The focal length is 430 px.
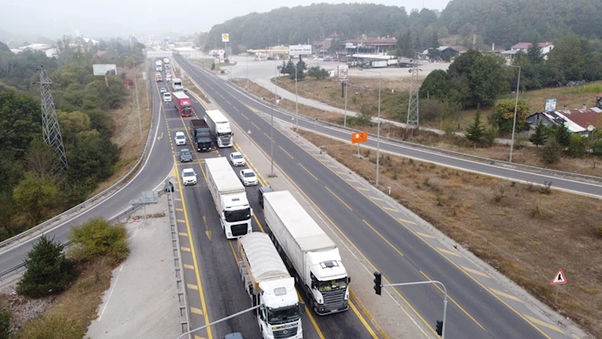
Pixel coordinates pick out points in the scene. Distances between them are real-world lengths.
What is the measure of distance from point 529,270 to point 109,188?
41.6 metres

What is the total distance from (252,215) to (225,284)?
11201 millimetres

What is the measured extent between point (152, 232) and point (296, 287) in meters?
15.8

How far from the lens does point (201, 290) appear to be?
2796cm

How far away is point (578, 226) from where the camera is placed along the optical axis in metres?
36.4

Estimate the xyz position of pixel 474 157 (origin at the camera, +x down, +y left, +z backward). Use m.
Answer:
(-1.55, -22.96, -56.44)

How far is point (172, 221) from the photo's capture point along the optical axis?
3751 cm

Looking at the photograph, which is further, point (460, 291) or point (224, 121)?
point (224, 121)

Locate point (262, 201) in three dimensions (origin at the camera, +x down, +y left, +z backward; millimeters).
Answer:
(3059, 3672, -40613)

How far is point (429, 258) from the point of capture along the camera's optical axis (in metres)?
31.6

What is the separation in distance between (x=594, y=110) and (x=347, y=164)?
4622 centimetres

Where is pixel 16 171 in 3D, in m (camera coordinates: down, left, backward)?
(0.29, 39.66, -59.85)

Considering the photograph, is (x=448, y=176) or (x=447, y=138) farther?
(x=447, y=138)

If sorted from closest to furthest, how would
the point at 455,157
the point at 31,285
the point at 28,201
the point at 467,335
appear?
the point at 467,335, the point at 31,285, the point at 28,201, the point at 455,157

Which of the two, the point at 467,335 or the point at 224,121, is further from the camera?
the point at 224,121

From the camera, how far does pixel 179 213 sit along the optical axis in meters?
40.2

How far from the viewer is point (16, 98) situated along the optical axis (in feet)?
241

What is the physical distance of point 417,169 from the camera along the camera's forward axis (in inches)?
2109

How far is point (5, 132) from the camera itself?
223ft

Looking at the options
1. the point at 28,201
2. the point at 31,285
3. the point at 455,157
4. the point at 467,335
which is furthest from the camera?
the point at 455,157

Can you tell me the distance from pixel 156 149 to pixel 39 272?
34806 mm

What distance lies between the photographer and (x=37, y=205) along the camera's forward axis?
44.5 metres

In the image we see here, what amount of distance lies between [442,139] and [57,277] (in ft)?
186
